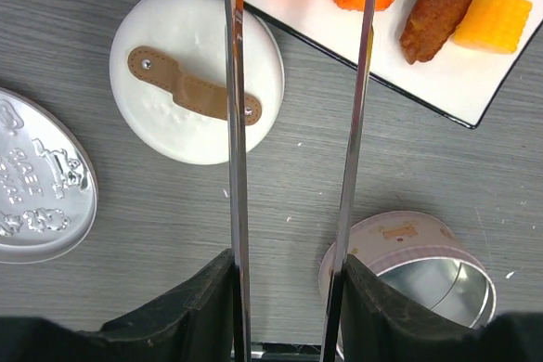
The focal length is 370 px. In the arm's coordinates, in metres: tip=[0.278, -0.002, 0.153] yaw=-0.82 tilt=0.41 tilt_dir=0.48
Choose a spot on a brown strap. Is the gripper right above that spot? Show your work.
Brown strap: pixel (152, 66)
Spot straight below the gripper: (266, 151)
Error right in the image ~ -0.067 m
Error up in the image ~ 0.063 m
Image right, in the arm's axes = (cos(yaw), sin(yaw)) = (cos(-0.82), sin(-0.82)) = (0.682, -0.731)
Image up, in the arm's axes = (-sin(yaw), cos(yaw)) = (0.731, 0.682)
Move = error right * image right + error up * image up = -0.067 * (0.682, -0.731) + 0.063 * (0.731, 0.682) = (0.000, 0.092) m
New position = tip + move = (0.278, -0.002) + (0.000, 0.092) = (0.278, 0.090) m
Distance to move = sqrt(0.000**2 + 0.092**2) = 0.092 m
Lined up (within 0.02 m)? 0.092 >= 0.02, so no
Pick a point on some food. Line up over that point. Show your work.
Food: pixel (438, 10)
Spot straight below the gripper: (266, 151)
Error right in the image ~ 0.101 m
Error up in the image ~ 0.095 m
Image right, in the arm's axes = (cos(yaw), sin(yaw)) = (cos(-0.82), sin(-0.82)) = (0.682, -0.731)
Image up, in the arm's axes = (-sin(yaw), cos(yaw)) = (0.731, 0.682)
Move = error right * image right + error up * image up = 0.101 * (0.682, -0.731) + 0.095 * (0.731, 0.682) = (0.138, -0.009) m
New position = tip + move = (0.278, -0.002) + (0.138, -0.009) = (0.416, -0.011) m
Distance to move = sqrt(0.138**2 + (-0.009)**2) = 0.138 m
Lined up before the move (within 0.02 m)? 0.138 >= 0.02, so no
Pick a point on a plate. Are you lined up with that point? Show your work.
Plate: pixel (45, 177)
Spot straight below the gripper: (266, 151)
Error right in the image ~ -0.162 m
Error up in the image ~ -0.016 m
Image right, in the arm's axes = (cos(yaw), sin(yaw)) = (cos(-0.82), sin(-0.82)) = (0.682, -0.731)
Image up, in the arm's axes = (-sin(yaw), cos(yaw)) = (0.731, 0.682)
Move = error right * image right + error up * image up = -0.162 * (0.682, -0.731) + (-0.016) * (0.731, 0.682) = (-0.122, 0.108) m
New position = tip + move = (0.278, -0.002) + (-0.122, 0.108) = (0.156, 0.106) m
Distance to move = sqrt((-0.122)**2 + 0.108**2) = 0.163 m
Lined up (within 0.02 m)? 0.163 >= 0.02, so no
